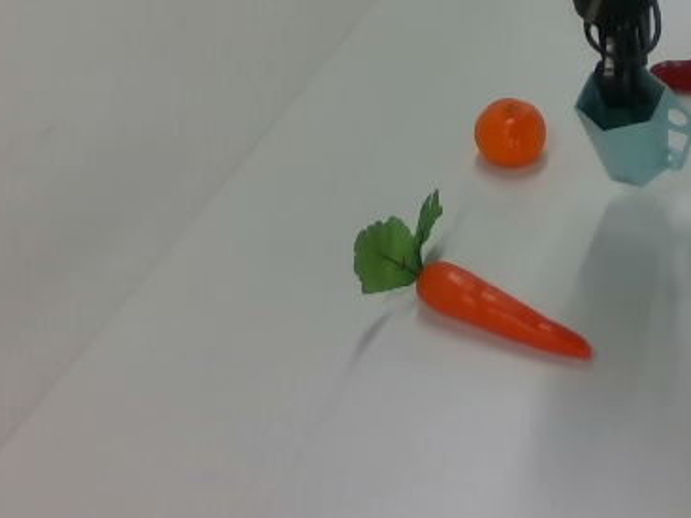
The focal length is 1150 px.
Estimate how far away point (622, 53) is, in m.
1.012
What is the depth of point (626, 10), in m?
0.980
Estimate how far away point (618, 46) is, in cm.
100.3
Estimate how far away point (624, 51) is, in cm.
101.2
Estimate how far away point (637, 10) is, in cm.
98.4
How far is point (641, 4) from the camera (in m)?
0.982
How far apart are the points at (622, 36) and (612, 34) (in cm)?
0.9
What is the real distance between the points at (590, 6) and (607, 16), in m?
0.017
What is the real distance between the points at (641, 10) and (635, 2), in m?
0.012
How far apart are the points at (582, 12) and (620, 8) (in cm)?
3.6
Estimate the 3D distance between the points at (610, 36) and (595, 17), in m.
0.023
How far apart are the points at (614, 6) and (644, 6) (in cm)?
2.9
